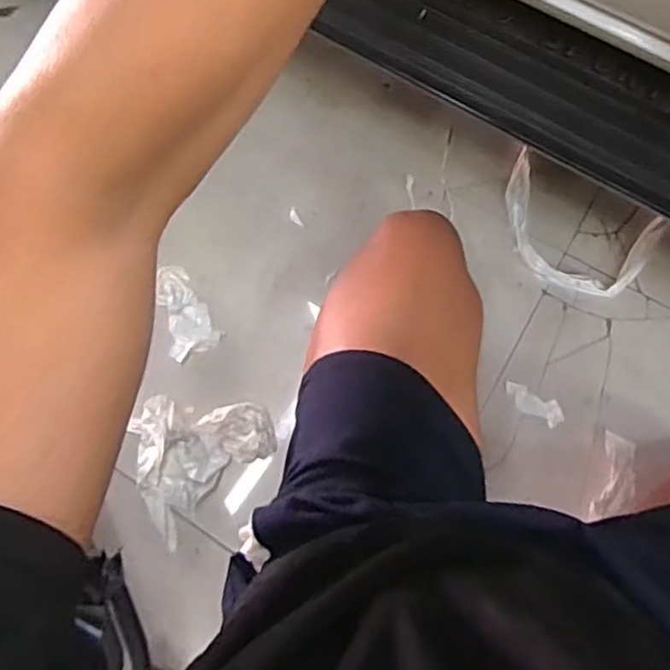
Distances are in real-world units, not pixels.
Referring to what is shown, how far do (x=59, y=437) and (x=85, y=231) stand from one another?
6.0cm

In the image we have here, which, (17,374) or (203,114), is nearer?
(17,374)

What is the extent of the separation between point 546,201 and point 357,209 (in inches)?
12.01

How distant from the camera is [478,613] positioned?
1.184 feet

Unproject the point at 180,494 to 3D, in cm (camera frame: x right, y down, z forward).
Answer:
(-19.7, 19.7, 95.2)

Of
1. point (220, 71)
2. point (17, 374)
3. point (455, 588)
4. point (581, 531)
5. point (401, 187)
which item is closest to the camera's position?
point (17, 374)

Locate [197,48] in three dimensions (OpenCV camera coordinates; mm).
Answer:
(-47, -97, 215)

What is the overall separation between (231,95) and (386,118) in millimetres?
925

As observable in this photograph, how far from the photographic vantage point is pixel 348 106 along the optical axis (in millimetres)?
1126

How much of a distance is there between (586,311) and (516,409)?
0.186 meters

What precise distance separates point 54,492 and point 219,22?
153 mm

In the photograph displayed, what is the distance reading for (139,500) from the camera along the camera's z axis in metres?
0.967

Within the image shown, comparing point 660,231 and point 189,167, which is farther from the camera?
point 660,231

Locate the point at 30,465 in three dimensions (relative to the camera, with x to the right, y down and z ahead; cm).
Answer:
(-8.1, 3.2, 19.7)

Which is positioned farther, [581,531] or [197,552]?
[197,552]

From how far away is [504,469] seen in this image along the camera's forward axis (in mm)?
933

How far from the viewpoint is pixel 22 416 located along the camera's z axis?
19.7cm

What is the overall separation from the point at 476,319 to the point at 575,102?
0.870 ft

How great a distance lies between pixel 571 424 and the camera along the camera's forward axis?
938 mm

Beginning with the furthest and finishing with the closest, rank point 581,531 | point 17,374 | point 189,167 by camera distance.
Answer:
point 581,531, point 189,167, point 17,374

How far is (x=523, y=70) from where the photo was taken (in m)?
0.690

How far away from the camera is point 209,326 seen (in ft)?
3.348

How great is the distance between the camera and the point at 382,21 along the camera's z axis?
708mm
